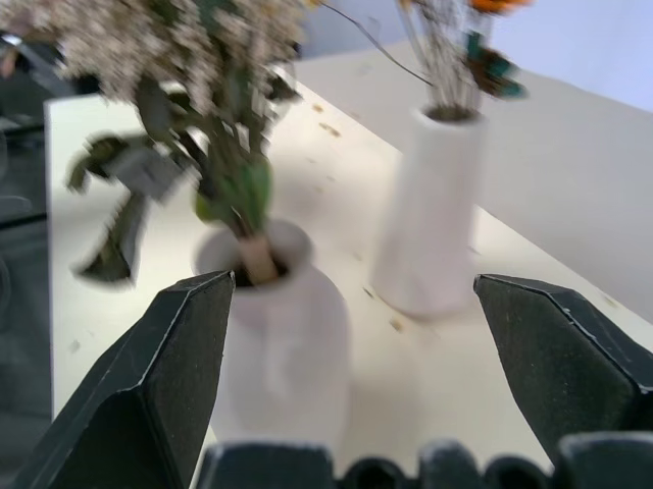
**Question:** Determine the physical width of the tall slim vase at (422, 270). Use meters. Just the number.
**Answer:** 0.059

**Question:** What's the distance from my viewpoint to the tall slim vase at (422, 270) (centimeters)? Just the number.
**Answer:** 29.3

